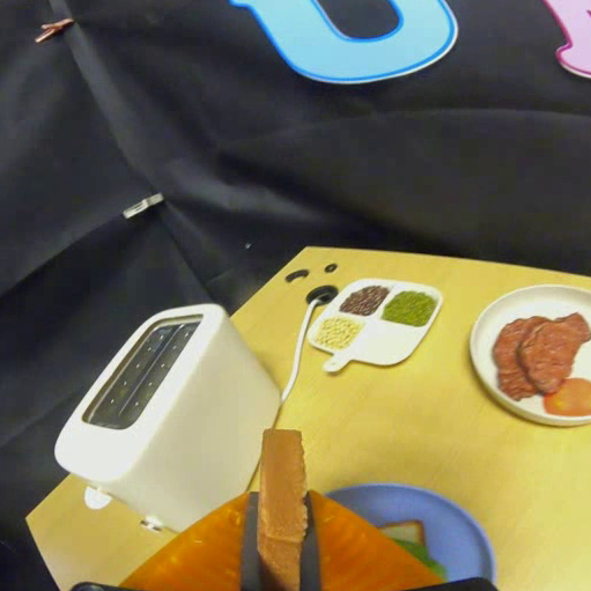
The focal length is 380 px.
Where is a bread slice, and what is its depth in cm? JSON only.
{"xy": [403, 532], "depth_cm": 25.8}
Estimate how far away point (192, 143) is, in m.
0.718
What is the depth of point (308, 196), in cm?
67.4
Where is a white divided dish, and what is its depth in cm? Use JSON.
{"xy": [377, 322], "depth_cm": 47.5}
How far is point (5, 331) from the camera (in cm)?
69.1
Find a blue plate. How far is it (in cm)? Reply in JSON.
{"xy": [455, 524], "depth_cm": 24.6}
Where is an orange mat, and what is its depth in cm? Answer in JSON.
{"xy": [200, 553], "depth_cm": 9.1}
